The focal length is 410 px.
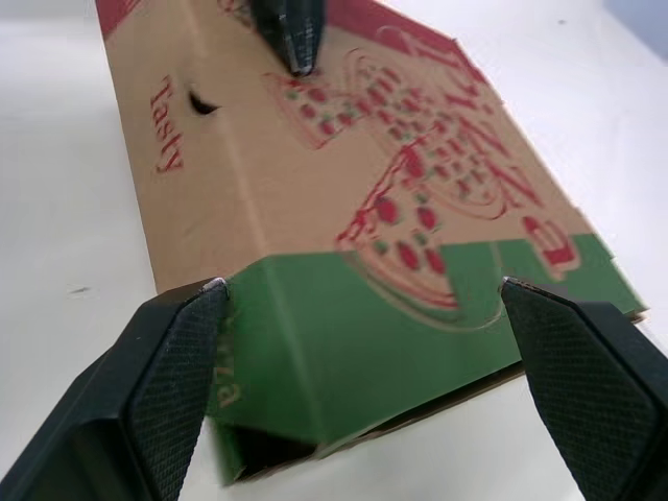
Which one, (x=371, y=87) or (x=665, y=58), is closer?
(x=371, y=87)

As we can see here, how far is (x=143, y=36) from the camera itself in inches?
5.65

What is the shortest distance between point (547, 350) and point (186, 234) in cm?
9.6

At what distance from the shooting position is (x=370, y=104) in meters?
0.167

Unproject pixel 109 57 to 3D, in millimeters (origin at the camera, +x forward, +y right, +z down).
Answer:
(156, -88, -77)

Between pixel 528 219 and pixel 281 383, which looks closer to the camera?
pixel 281 383

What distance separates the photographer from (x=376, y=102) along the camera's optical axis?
17.0cm

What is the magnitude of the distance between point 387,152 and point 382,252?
0.050 metres

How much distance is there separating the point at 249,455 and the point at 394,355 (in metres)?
0.050

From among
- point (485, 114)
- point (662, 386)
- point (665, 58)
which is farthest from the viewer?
point (665, 58)

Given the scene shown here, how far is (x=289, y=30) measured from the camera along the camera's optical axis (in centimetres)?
13.8

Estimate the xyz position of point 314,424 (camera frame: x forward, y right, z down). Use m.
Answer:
(0.086, -0.004, 0.036)

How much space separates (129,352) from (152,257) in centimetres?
6.8

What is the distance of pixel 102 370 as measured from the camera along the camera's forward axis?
6.3 centimetres

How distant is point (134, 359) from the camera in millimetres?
63

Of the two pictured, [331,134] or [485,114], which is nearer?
[331,134]

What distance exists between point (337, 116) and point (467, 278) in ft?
0.244

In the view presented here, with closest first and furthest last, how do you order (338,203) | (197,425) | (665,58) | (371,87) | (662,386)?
(662,386) < (197,425) < (338,203) < (371,87) < (665,58)

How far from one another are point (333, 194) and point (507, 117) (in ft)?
0.595

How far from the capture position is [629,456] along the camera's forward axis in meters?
0.060

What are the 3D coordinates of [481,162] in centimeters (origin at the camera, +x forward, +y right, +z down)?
(19.7, 7.2, -4.6)

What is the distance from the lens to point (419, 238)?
0.138 meters

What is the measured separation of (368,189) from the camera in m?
0.136
